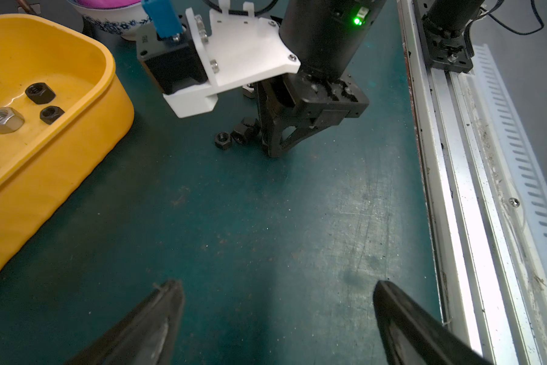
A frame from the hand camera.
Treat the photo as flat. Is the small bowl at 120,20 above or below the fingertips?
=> above
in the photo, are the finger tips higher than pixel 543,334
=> yes
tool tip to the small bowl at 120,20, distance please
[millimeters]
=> 332 mm
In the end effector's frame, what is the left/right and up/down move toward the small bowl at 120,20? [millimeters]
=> left by 190 mm, up by 135 mm
